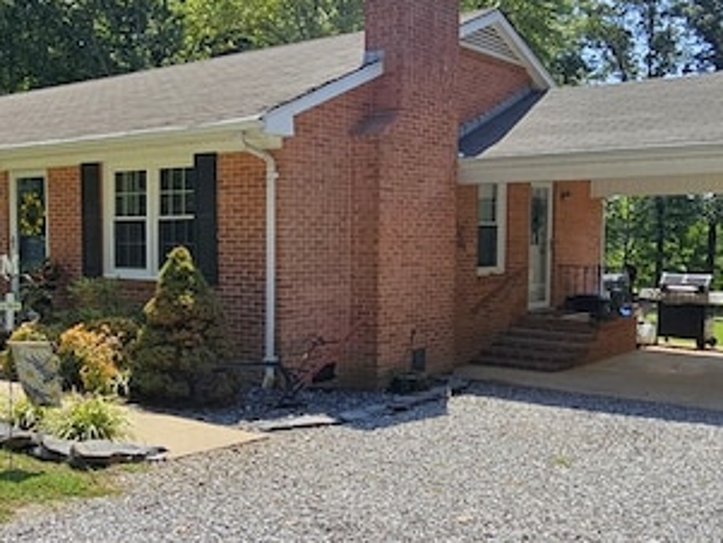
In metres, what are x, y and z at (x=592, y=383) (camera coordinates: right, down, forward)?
(2.93, 1.43, 11.67)

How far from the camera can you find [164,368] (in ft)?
30.8

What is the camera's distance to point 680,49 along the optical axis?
41.3 meters

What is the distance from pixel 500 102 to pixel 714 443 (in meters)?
7.92

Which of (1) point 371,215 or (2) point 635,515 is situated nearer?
(2) point 635,515

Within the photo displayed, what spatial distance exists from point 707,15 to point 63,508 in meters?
40.5

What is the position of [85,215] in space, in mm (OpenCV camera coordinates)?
(-3640, -739, 11771)

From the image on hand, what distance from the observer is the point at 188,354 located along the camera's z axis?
9.31 m

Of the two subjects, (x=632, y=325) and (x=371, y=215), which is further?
(x=632, y=325)

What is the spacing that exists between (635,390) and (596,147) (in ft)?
9.86

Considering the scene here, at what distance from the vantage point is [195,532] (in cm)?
558

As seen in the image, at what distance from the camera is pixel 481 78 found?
14.5 meters

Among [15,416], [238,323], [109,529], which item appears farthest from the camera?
[238,323]

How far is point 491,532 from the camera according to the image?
18.8 ft

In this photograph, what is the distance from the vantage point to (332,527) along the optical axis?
5741 mm

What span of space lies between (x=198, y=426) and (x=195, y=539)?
3207 mm

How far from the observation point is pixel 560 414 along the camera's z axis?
31.8 ft

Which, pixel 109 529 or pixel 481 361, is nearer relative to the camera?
pixel 109 529

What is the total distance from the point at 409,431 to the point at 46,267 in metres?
6.09

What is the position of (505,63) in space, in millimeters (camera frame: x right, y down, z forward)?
(2356, -3415, 15148)

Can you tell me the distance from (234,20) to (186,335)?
75.3ft

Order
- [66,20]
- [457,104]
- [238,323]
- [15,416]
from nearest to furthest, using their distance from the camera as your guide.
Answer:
[15,416] → [238,323] → [457,104] → [66,20]

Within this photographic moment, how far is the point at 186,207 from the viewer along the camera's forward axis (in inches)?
433
